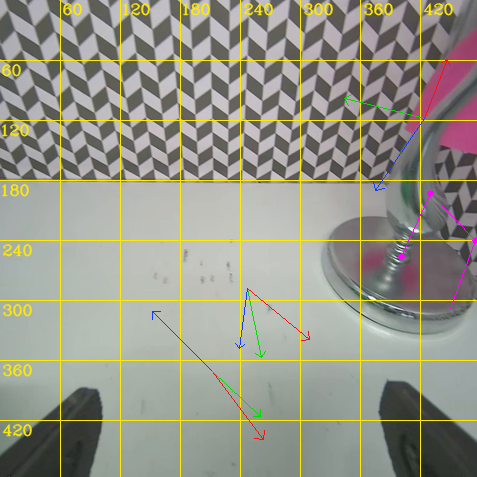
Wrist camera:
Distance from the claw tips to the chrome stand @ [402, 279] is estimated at 27 cm.
